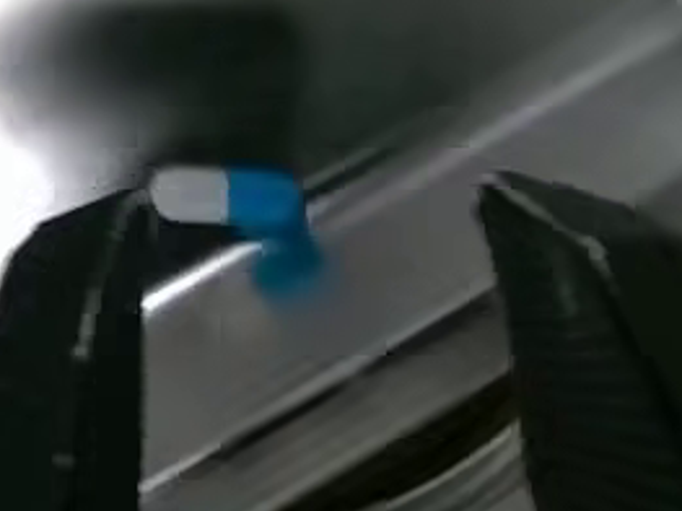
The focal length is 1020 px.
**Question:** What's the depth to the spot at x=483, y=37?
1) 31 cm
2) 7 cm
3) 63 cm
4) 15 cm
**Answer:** 4

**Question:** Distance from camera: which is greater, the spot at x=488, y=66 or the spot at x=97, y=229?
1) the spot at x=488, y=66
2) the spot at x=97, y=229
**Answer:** 1

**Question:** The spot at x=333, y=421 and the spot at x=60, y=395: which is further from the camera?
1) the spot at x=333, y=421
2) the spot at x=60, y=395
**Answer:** 1

